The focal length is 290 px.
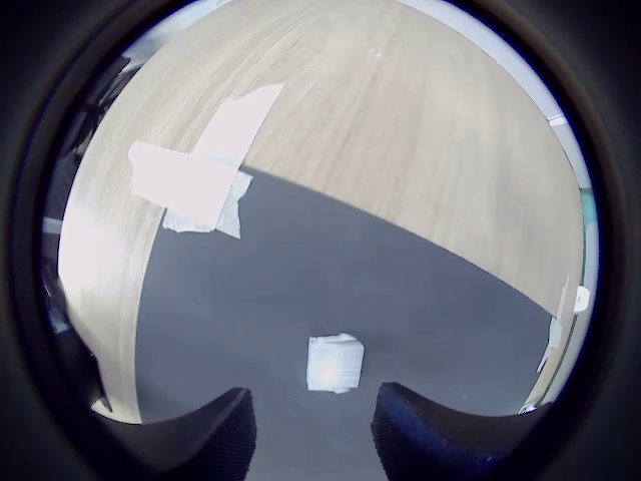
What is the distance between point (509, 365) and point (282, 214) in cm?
20.6

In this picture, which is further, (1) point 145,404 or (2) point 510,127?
(2) point 510,127

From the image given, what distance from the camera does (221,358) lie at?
121 mm

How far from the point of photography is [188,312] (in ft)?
0.393

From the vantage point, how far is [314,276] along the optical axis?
0.130 m

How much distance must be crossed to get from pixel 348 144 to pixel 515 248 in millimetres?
137

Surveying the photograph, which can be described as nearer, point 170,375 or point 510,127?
point 170,375

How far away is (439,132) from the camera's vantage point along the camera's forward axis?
147 mm

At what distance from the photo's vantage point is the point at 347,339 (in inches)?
4.84

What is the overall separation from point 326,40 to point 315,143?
97mm

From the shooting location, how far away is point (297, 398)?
12.5 centimetres

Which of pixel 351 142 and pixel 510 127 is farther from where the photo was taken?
pixel 510 127

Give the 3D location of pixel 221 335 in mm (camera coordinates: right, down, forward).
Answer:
(-48, 41, 122)

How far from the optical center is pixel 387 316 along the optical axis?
135 mm

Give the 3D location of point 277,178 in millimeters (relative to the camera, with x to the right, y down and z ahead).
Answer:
(-21, -33, 130)

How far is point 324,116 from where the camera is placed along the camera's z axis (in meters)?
0.136

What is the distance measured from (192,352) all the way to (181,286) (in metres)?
0.035

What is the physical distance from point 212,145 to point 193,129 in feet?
0.062

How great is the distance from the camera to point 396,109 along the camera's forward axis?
14.3cm

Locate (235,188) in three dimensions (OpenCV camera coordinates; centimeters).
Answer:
(-4.1, -2.8, 12.7)

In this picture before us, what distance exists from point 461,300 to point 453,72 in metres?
0.183
